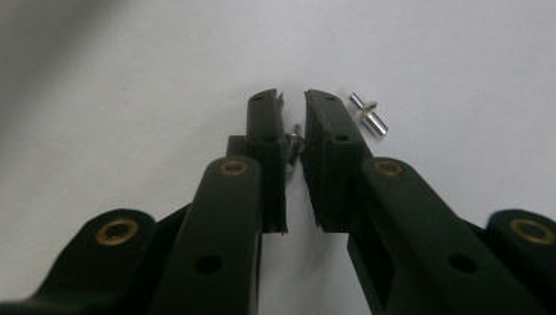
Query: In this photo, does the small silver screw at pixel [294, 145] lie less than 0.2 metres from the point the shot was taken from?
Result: Yes.
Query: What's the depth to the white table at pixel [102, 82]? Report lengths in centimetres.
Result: Roughly 11.2 centimetres.
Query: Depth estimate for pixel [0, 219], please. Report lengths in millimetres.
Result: Roughly 103 millimetres.
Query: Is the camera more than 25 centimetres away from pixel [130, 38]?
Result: No.
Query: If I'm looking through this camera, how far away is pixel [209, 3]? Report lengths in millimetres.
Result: Roughly 118 millimetres.
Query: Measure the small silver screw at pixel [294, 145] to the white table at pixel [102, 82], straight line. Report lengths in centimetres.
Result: Roughly 7.0 centimetres.
